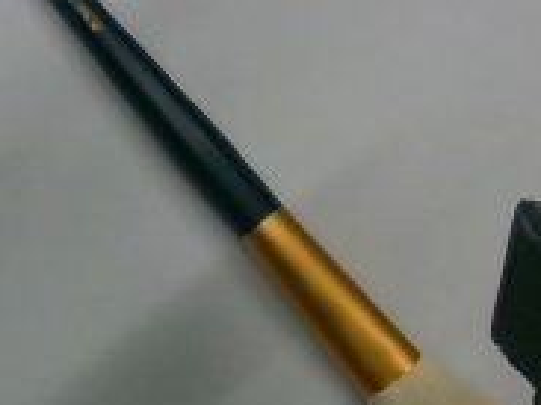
How much more depth does the surface at (x=471, y=57) have than the brush @ (x=223, y=172), in inches?
roughly 1.0 inches
Say which is more distant from the camera: the surface at (x=430, y=25) or the surface at (x=39, y=93).
the surface at (x=430, y=25)
distance the surface at (x=382, y=78) and the surface at (x=344, y=223)
I need it in inches.
roughly 1.6 inches
Could you estimate how far the surface at (x=388, y=7) is from the camera, in inches?
roughly 7.2 inches
In this picture, how far from the camera is the surface at (x=344, y=223), in inches?
roughly 6.4 inches
How far back from the lens is the surface at (x=382, y=78), in inches?
roughly 6.9 inches
